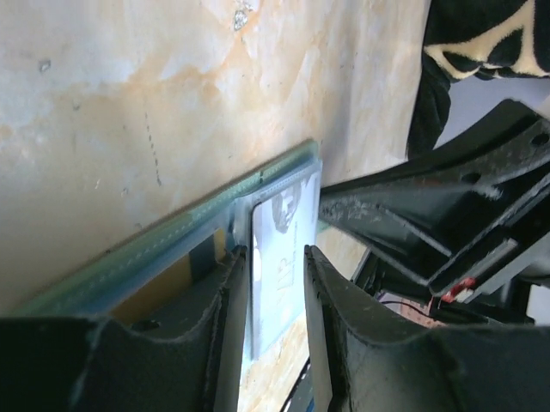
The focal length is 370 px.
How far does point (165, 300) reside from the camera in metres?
0.121

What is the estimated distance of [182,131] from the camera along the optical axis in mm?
111

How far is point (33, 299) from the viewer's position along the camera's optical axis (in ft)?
0.271

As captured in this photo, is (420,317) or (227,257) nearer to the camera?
(227,257)

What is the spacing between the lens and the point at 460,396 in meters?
0.032

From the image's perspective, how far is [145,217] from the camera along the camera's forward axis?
10.6 centimetres

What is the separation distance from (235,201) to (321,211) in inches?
2.73

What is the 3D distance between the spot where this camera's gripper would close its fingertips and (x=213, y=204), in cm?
3.4

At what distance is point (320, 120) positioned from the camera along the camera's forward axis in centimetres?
20.0

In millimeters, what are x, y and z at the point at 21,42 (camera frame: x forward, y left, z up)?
(68, 47, 30)

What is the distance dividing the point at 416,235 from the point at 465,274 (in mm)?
32

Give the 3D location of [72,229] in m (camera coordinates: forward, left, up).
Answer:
(0.087, 0.048, -0.006)

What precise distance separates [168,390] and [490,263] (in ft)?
0.608

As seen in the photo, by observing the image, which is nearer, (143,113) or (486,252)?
(143,113)

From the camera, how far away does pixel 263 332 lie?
18.8cm

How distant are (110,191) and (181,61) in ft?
0.135

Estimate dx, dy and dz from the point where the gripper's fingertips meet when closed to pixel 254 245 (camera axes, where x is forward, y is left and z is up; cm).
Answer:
(0.8, 0.9, 0.2)

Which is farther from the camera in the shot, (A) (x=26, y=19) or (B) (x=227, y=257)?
(B) (x=227, y=257)

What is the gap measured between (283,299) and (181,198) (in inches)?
3.89

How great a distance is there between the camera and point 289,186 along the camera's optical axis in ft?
0.566

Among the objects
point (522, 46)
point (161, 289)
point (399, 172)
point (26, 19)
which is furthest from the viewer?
point (522, 46)

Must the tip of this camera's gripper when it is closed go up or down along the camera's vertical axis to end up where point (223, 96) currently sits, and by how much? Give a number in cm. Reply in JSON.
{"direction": "up", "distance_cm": 5.6}

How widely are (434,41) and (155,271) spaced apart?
38.6 cm

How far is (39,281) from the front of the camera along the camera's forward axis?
0.083m

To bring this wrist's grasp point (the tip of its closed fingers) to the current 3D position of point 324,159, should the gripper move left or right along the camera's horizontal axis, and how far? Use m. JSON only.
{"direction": "right", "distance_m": 0.029}

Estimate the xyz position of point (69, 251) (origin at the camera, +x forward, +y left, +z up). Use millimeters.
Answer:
(87, 49, -11)

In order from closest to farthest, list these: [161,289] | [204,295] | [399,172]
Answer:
[204,295] < [161,289] < [399,172]
